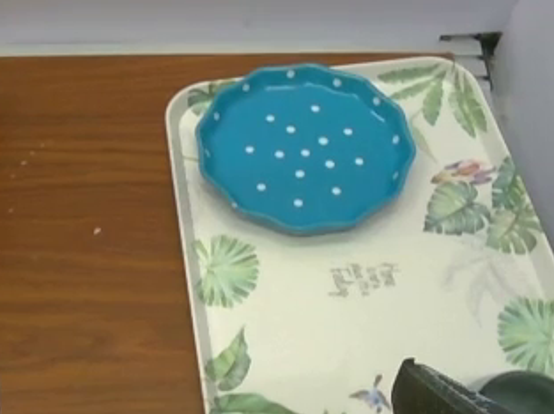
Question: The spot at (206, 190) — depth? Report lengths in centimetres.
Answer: 64.0 centimetres.

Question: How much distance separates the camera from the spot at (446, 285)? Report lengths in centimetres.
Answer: 60.2 centimetres.

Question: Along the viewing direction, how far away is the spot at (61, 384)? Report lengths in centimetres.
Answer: 53.2 centimetres.

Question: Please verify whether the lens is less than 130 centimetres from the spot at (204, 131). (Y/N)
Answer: Y.

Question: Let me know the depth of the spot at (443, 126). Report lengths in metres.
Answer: 0.705 metres.

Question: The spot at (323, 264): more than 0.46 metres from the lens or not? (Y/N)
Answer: Y.

